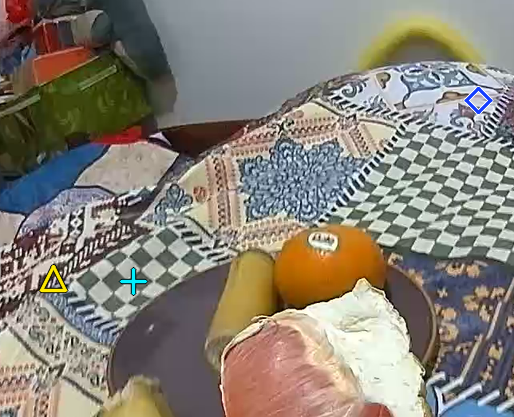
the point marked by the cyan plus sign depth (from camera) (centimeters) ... 37.4
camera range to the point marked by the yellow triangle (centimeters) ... 39.9
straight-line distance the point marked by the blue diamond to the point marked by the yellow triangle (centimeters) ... 46.6
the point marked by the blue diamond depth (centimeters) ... 50.6
